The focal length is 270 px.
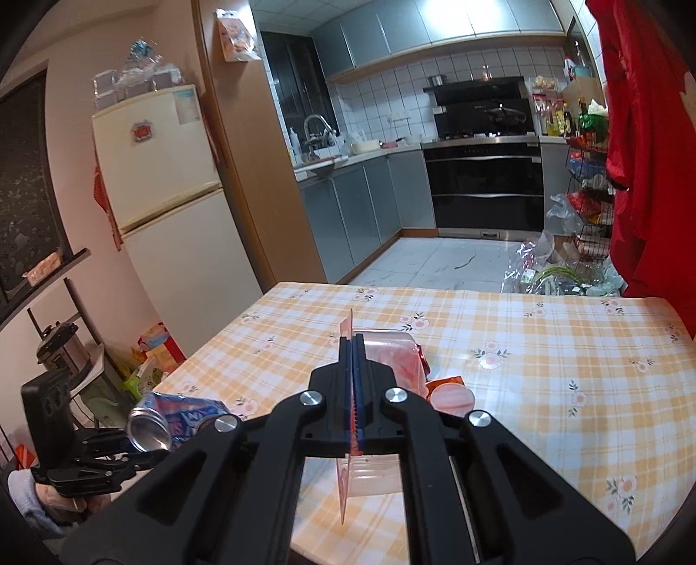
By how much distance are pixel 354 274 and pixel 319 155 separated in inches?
42.55

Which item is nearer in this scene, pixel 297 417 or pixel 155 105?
pixel 297 417

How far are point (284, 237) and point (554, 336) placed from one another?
1118mm

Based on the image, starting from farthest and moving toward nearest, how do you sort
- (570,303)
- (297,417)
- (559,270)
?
(559,270) → (570,303) → (297,417)

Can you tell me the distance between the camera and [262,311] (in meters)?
0.75

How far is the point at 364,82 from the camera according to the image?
222.7 cm

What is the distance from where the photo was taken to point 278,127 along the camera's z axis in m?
1.09

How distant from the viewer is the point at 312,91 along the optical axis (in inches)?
88.80

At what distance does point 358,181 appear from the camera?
1.75m

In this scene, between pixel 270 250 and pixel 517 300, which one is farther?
pixel 270 250

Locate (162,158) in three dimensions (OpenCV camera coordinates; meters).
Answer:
(-0.697, -0.449, 0.752)

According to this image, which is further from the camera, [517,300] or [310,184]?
[310,184]

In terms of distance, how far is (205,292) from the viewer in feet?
3.24

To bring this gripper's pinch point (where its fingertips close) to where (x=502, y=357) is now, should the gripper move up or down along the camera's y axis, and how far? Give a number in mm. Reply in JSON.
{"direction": "down", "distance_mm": 99}

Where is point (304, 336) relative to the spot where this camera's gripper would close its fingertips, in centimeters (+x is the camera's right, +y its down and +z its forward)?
(-10.2, 9.6, 46.7)

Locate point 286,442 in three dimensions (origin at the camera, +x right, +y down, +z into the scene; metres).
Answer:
(-0.017, 0.044, 0.061)

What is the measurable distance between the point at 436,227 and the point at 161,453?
223.4 centimetres

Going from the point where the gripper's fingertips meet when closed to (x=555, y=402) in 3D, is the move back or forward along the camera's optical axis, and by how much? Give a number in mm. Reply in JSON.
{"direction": "forward", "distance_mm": 145}

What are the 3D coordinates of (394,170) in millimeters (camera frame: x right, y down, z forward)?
(376, -880, 2041)

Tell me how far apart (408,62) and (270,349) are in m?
2.59

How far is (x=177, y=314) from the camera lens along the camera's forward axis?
906 millimetres

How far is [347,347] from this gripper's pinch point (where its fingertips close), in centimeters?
1.2

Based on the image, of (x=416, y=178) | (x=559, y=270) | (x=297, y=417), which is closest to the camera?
(x=297, y=417)

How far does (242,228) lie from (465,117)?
1.99 metres

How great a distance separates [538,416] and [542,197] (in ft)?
5.87

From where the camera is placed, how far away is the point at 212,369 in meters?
0.55

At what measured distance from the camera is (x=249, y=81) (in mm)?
908
